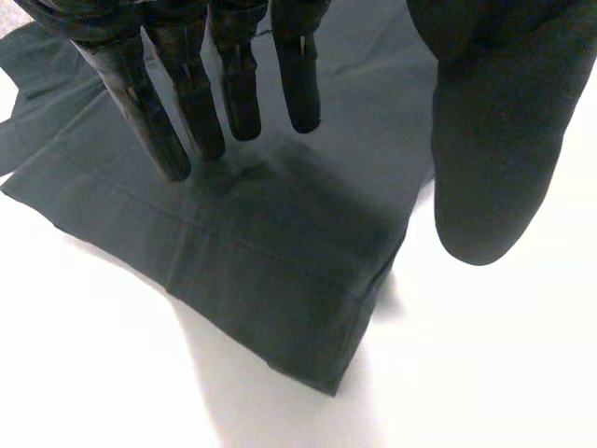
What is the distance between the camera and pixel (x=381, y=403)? 18.6cm
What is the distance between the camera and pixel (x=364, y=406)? 18.7cm
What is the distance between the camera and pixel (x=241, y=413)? 19.8cm
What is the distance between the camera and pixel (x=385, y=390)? 18.8cm
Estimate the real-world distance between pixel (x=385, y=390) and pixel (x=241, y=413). 7.9cm
